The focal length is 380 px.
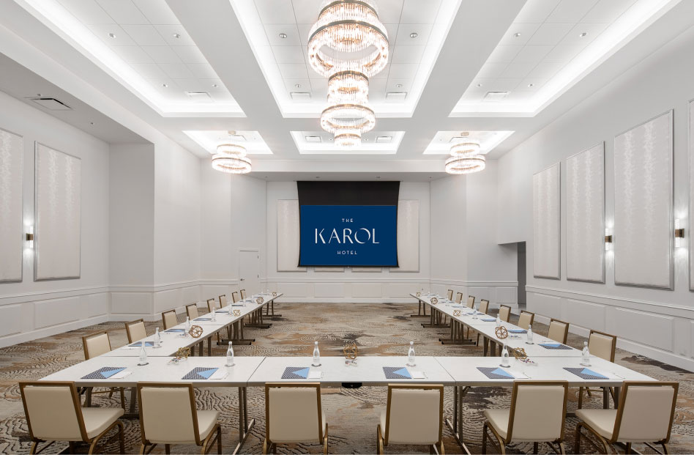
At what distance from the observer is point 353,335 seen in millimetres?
8586

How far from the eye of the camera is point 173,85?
800cm

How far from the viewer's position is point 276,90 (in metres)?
8.12

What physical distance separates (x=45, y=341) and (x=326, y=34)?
8.14m

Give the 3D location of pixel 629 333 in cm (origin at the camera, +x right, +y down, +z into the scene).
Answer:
(507, 189, 686)

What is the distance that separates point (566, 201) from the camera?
29.2 feet

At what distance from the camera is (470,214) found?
43.2 ft

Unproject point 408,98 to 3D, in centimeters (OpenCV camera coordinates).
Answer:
(140, -292, 865)

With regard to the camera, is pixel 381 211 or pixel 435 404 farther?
pixel 381 211

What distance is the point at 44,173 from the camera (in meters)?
8.07

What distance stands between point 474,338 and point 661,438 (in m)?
5.61

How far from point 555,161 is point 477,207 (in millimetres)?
3972

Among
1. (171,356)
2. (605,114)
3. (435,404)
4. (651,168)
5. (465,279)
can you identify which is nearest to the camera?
(435,404)

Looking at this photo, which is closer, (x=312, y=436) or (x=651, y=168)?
(x=312, y=436)

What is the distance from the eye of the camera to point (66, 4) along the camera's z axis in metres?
5.44

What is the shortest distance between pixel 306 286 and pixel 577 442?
11.7m

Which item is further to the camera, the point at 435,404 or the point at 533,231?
the point at 533,231

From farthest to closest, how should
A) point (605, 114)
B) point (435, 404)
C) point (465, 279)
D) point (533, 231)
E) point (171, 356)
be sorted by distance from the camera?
point (465, 279)
point (533, 231)
point (605, 114)
point (171, 356)
point (435, 404)

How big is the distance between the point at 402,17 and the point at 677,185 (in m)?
4.97

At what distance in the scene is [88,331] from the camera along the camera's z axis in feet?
28.7

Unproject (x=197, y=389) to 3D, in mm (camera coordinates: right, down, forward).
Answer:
(-1938, 2094, 4938)

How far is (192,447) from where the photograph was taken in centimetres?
357

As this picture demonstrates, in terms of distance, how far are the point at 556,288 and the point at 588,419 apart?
22.3ft
